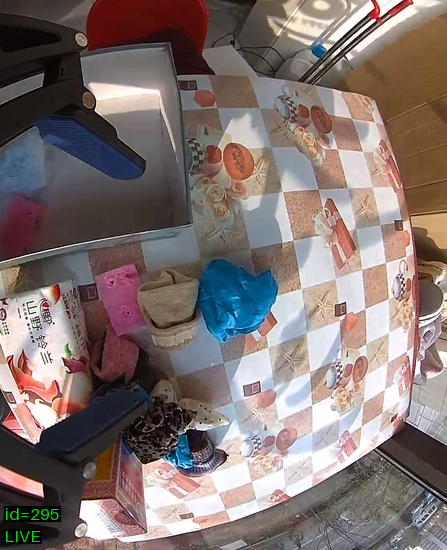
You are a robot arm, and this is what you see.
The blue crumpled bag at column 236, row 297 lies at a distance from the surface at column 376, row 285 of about 278 millimetres.
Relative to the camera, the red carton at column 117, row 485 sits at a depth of 152 millimetres.
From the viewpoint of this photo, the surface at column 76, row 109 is 59 millimetres away.
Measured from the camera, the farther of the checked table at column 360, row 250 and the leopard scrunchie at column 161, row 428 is the checked table.
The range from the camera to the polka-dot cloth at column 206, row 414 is 256 millimetres.
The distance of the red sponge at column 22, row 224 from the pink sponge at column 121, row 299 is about 147 millimetres.
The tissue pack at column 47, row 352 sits 193 millimetres from the camera.
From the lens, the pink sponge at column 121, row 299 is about 254 millimetres away.
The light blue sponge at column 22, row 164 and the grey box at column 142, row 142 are 147 millimetres apart.
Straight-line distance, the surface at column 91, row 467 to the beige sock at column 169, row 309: 189 millimetres.
